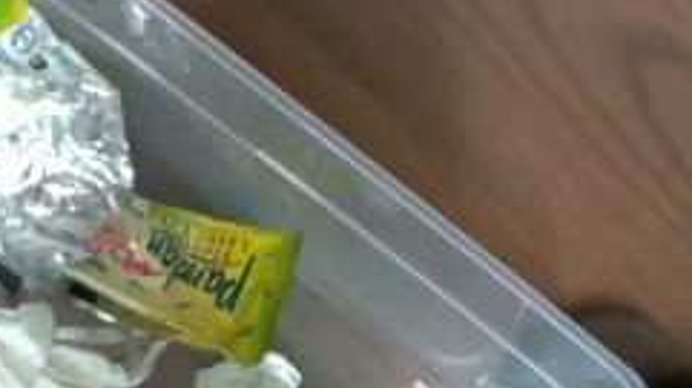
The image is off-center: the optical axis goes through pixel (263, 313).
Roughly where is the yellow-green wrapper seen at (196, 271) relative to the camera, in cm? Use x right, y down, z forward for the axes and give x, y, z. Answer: (-2.3, -1.4, 32.2)
